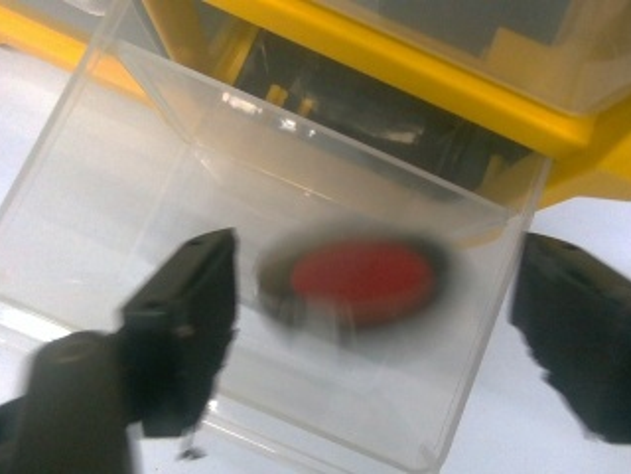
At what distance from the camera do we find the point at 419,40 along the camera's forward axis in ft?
0.298

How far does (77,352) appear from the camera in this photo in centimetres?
6.5

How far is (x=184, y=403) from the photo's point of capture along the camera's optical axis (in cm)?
7.0

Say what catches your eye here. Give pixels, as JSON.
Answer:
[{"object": "drawer", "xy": [247, 297]}]

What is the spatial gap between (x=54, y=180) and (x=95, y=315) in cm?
10.6

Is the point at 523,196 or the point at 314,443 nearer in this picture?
the point at 523,196

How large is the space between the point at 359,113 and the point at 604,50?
0.431 ft

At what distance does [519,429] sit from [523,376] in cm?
2.5

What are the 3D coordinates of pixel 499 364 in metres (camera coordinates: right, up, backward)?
(0.090, -0.062, -0.205)

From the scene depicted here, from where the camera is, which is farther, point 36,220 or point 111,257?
point 111,257

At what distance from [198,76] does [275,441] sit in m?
0.158

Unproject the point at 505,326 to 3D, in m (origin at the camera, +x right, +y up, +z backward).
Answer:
(0.094, -0.044, -0.207)

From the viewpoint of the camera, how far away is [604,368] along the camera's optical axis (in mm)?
66

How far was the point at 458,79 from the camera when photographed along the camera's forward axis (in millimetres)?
95

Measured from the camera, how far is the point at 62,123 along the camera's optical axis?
0.348 feet

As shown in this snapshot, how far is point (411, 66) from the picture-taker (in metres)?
0.096

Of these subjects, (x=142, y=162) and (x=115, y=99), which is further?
(x=142, y=162)

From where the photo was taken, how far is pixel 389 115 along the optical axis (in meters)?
0.198
